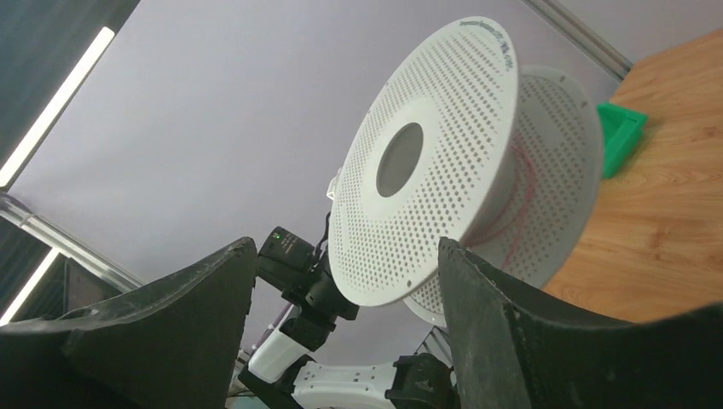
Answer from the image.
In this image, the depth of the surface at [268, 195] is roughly 78.8cm.
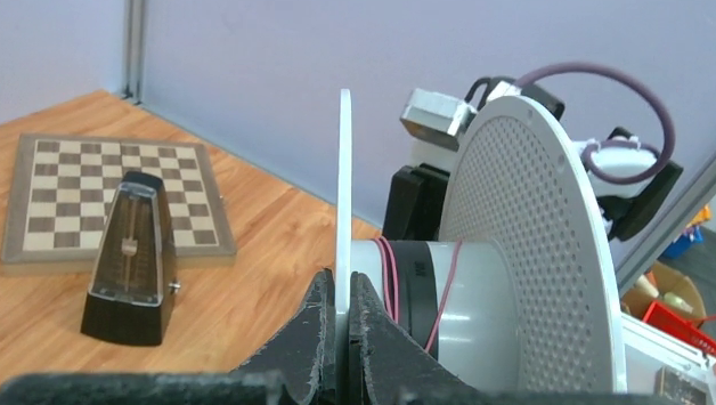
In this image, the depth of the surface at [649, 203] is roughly 61.4cm.
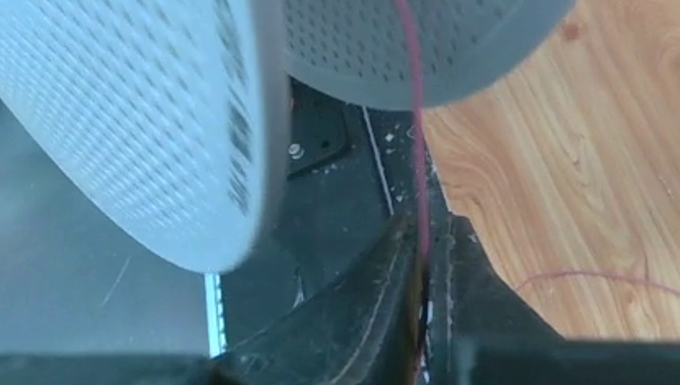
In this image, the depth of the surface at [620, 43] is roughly 41.3cm.
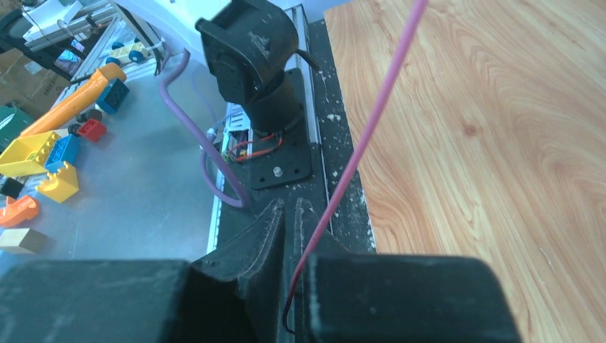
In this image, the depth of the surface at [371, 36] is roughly 44.6cm.
